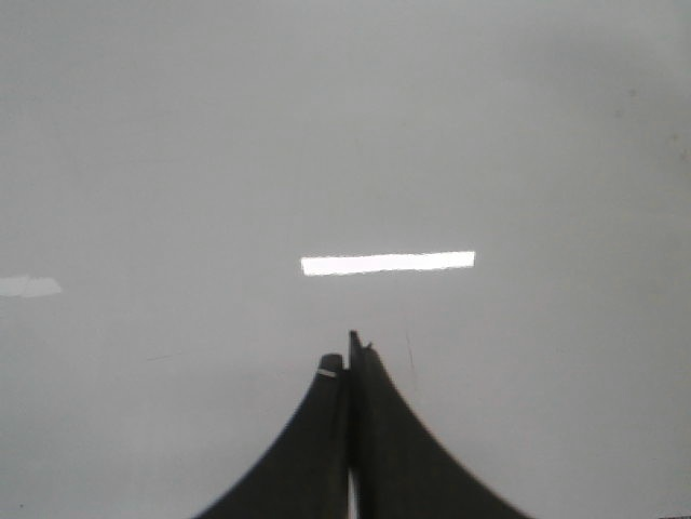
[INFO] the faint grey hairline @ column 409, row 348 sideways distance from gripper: 4.2 centimetres to the right.
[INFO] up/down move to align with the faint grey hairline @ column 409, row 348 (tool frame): 12.3 centimetres down.
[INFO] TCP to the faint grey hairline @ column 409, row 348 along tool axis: 22.0 centimetres.
